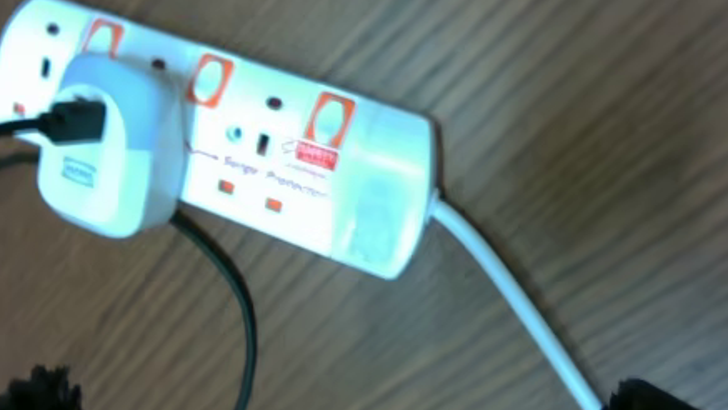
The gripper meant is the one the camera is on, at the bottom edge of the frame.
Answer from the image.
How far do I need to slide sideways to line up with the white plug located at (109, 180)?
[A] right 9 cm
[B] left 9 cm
[B]
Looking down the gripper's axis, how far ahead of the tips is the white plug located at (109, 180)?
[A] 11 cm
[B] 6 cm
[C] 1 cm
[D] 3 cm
[A]
